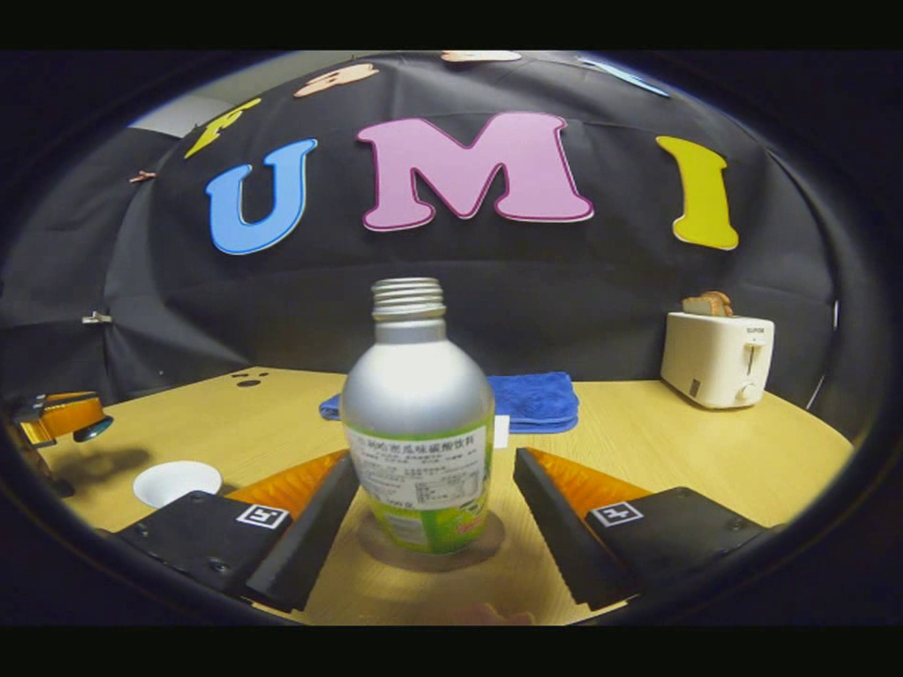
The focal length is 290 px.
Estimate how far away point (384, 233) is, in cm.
40.4
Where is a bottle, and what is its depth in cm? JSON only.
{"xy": [416, 402], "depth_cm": 10.0}
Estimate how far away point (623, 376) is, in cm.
43.7
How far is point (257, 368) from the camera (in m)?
0.601
